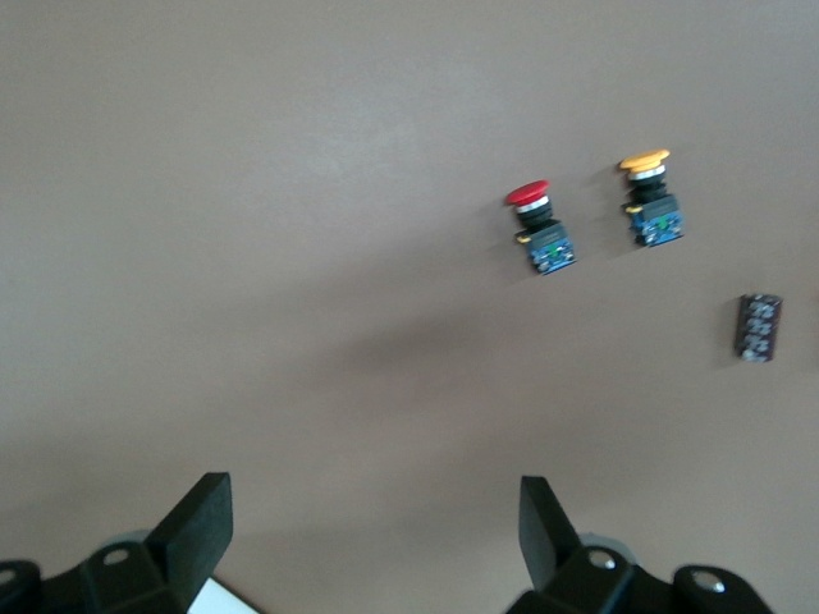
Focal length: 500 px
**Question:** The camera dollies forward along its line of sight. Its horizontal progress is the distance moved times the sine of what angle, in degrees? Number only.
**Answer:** 13

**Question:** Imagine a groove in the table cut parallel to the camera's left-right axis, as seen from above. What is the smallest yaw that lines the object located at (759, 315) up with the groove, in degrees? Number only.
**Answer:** 90

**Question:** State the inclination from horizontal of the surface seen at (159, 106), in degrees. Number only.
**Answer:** 0

